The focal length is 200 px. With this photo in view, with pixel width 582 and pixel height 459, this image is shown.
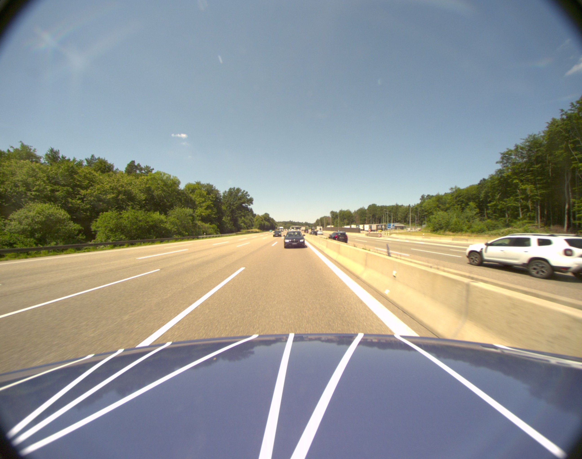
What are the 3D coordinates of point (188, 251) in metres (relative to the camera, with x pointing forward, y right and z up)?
(17.50, -8.87, -1.68)

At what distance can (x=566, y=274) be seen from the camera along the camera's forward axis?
6.86 m

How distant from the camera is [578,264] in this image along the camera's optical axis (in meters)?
6.55

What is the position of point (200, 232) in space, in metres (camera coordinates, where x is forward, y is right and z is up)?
(51.91, -23.34, -0.21)

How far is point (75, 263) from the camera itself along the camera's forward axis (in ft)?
40.3

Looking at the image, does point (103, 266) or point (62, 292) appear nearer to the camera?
point (62, 292)

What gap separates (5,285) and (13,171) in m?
35.8

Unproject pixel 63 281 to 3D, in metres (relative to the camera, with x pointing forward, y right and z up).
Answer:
(7.57, -8.46, -1.83)

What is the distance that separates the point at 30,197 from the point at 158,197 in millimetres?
24692

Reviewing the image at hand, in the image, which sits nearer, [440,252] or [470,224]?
[440,252]

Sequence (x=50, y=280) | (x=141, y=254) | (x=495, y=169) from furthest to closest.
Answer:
(x=495, y=169) → (x=141, y=254) → (x=50, y=280)

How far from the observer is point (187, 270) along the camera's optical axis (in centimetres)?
911

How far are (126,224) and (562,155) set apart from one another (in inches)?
3381

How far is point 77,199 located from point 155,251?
85.3 ft

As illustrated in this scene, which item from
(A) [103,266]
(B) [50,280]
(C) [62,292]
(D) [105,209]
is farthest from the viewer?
(D) [105,209]

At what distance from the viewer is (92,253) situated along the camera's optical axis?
59.6 feet

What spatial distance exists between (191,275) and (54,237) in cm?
2470

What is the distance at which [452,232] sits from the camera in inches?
2260

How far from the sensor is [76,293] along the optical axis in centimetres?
593

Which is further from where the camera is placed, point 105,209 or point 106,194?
point 105,209

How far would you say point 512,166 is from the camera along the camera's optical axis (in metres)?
65.2

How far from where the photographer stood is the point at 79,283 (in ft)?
23.2

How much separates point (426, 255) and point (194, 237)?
39.0m
